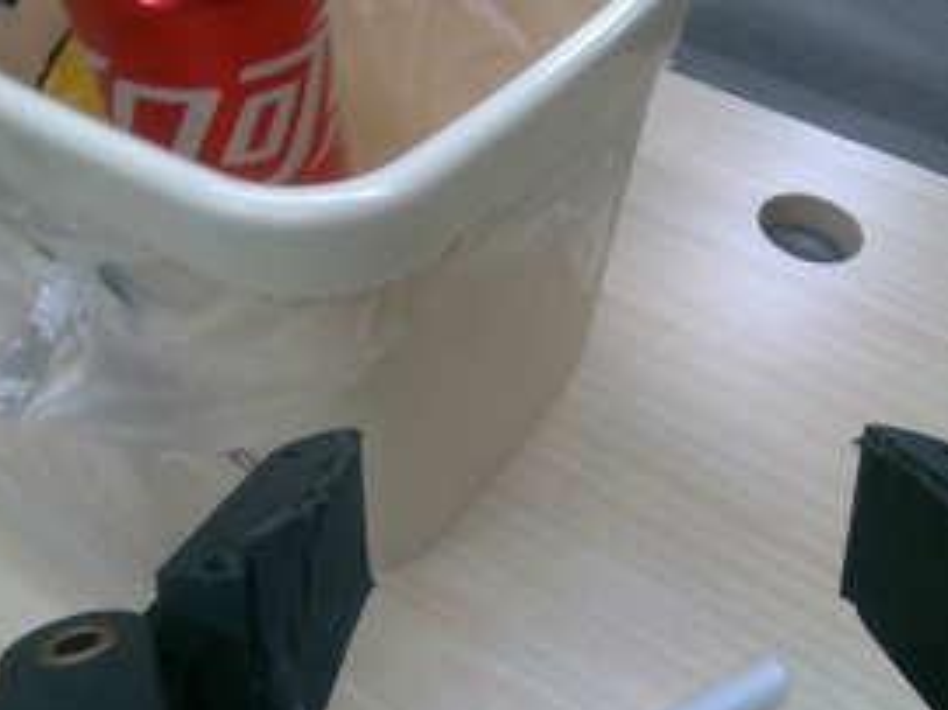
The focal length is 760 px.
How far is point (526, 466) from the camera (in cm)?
26.7
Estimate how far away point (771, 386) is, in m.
0.30
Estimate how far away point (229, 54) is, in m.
0.16
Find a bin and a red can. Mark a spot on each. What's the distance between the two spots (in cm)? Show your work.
Bin: pixel (197, 309), depth ≈ 13.9 cm
Red can: pixel (211, 64), depth ≈ 16.0 cm
Offset in the image plane ≈ 5.5 cm
Depth offset = 16.0 - 13.9 = 2.1 cm
Total distance = √(offset in the image plane² + depth offset²) = √(5.5² + 2.1²) = 5.9 cm
